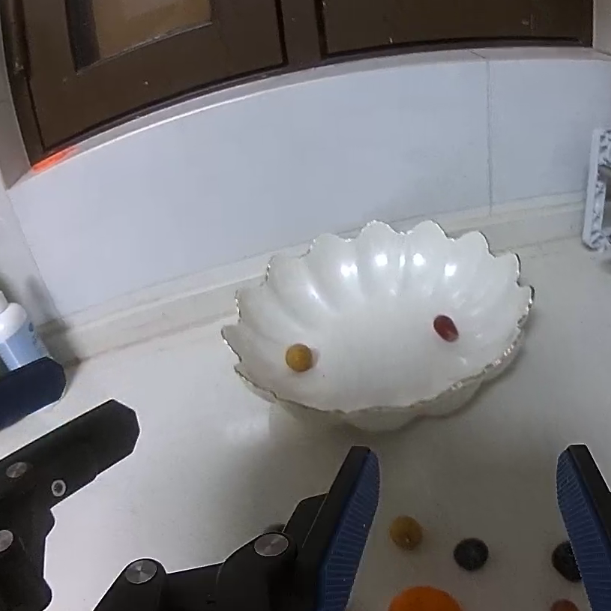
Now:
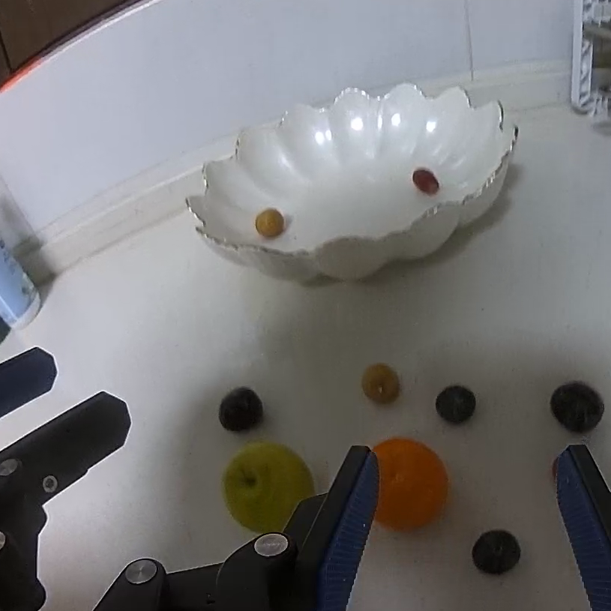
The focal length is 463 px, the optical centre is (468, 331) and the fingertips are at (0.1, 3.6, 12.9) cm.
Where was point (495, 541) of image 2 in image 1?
out of view
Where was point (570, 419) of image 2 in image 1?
[569, 572]
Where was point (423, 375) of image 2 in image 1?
[442, 524]
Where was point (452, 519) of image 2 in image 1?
out of view
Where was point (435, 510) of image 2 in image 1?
out of view
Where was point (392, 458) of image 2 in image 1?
[414, 600]
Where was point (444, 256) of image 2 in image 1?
[463, 410]
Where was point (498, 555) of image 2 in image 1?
out of view
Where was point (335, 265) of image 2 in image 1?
[366, 422]
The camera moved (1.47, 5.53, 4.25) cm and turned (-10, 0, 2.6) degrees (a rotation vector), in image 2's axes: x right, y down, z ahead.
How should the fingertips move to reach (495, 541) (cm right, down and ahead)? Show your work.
Match in image 1: out of view, so can't triangulate
Estimated depth ≈ 20.2 cm
Right of the camera ≈ 1.3 cm
Down from the camera ≈ 9.9 cm
From the fingertips = (right, down, depth) - fingertips = (1.3, 9.9, 20.2) - (0.1, 3.6, 12.9) = (1.2, 6.3, 7.3) cm
Would the fingertips close on that exact spot? no
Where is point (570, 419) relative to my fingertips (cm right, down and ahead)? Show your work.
Match in image 1: (569, 572)
Lens distortion: too large to triangulate
Estimated depth ≈ 24.2 cm
Right of the camera ≈ 5.5 cm
Down from the camera ≈ 4.8 cm
From the fingertips = (right, down, depth) - fingertips = (5.5, 4.8, 24.2) - (0.1, 3.6, 12.9) = (5.4, 1.2, 11.3) cm
Would the fingertips close on that exact spot? no
